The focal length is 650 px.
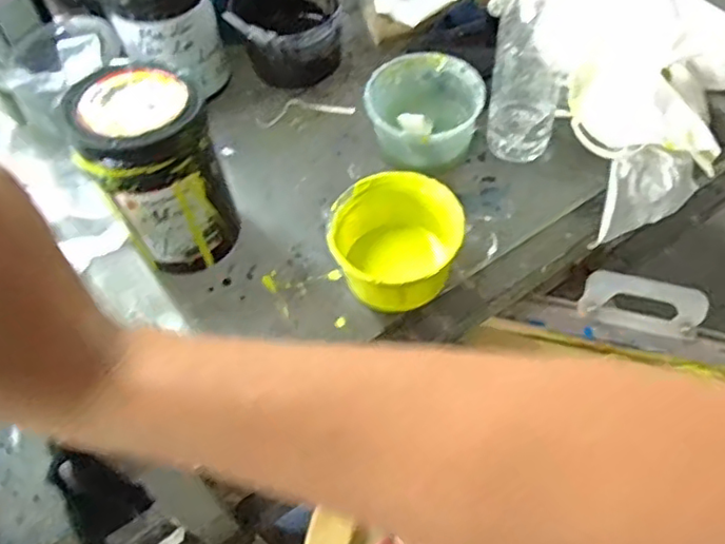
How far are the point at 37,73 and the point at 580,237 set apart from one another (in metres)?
0.598

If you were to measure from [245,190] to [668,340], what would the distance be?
46.3 cm

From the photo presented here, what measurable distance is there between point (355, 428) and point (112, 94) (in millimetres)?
408

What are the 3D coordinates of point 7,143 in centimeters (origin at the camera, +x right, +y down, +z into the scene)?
(-37.0, -13.4, 67.7)

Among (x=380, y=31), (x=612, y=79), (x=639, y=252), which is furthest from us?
(x=639, y=252)

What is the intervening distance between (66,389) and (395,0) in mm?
677

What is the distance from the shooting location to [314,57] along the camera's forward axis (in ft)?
2.351

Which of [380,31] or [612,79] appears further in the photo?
[380,31]

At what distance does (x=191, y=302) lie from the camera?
0.611m

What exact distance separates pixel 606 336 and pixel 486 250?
0.562 ft

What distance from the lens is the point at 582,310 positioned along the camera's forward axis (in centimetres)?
68.4

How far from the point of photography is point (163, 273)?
63.0 cm

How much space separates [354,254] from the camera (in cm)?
61.3

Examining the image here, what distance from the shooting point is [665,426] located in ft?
0.661

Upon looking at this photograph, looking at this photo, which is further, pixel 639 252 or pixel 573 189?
pixel 639 252

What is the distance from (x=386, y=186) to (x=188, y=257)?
0.636 feet

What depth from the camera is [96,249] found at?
2.125ft

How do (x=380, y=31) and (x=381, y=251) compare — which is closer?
(x=381, y=251)

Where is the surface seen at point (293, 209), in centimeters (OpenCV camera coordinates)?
(-7.0, -6.4, 66.2)

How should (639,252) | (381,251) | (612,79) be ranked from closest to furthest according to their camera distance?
(381,251), (612,79), (639,252)

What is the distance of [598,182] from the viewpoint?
65.6cm

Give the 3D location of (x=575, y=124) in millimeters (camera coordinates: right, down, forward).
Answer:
(226, -156, 687)

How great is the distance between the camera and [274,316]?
59.4 centimetres
